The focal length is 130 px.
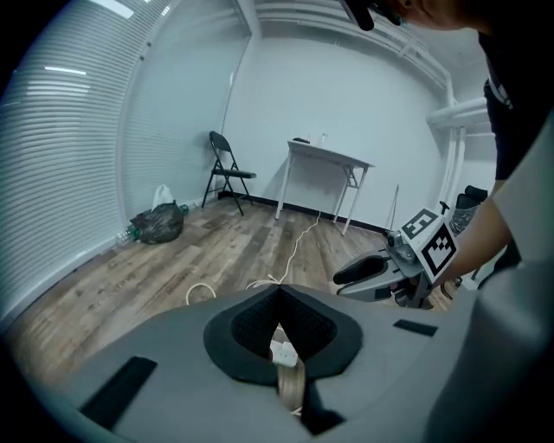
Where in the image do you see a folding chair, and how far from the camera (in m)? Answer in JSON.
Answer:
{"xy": [227, 174], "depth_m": 1.159}

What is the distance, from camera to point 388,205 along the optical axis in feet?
5.176

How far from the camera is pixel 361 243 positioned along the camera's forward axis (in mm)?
1212

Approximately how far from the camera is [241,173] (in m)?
1.168

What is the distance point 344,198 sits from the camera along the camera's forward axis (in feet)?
5.403

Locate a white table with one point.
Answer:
(329, 160)

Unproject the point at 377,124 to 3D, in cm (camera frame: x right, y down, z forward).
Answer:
(133.1, -127.5, 123.5)

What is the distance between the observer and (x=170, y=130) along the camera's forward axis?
2.273 feet

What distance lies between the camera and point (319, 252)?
0.921 meters

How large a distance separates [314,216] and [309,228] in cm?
49.8

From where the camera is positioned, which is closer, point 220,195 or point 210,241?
point 210,241

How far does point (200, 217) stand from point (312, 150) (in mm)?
1159

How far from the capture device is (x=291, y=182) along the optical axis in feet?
5.447

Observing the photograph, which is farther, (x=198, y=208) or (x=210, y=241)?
(x=198, y=208)

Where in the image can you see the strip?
(283, 352)

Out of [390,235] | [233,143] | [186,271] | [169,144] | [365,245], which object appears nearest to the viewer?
[390,235]

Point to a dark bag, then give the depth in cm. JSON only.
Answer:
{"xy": [157, 226], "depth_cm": 59.8}

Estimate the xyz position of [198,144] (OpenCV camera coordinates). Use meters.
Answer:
(-0.755, -0.727, 1.045)

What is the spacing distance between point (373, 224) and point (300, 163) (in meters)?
1.392

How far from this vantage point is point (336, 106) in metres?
1.245

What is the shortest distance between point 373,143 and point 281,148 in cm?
122.1
